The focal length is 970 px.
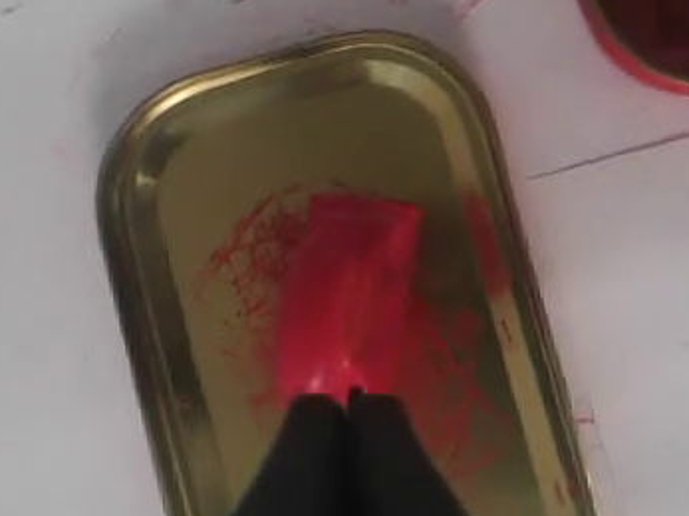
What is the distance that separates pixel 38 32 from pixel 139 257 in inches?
2.24

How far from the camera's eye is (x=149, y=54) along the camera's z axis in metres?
0.216

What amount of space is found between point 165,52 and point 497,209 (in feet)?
0.265

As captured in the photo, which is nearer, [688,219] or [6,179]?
[688,219]

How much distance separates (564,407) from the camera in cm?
20.5

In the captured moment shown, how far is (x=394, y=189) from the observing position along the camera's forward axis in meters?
0.208

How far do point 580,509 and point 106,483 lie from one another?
10.4cm

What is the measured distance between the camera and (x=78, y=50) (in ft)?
0.717

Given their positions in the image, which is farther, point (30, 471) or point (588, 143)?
point (30, 471)

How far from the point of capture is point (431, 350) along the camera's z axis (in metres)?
0.209

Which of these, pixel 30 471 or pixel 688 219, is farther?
pixel 30 471

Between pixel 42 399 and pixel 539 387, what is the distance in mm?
111

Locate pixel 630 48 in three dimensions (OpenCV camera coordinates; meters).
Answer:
(0.055, -0.040, 0.187)

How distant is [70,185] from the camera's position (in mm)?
220

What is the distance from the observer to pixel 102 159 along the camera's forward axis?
212mm

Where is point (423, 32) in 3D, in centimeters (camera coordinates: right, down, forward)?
(1.7, -4.8, 20.6)

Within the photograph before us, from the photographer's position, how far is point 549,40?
0.665 feet

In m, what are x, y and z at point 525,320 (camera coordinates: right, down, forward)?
(0.037, 0.013, 0.203)

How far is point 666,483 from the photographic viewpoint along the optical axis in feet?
0.670

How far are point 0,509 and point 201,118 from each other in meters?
0.102

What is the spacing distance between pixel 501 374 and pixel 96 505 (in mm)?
96
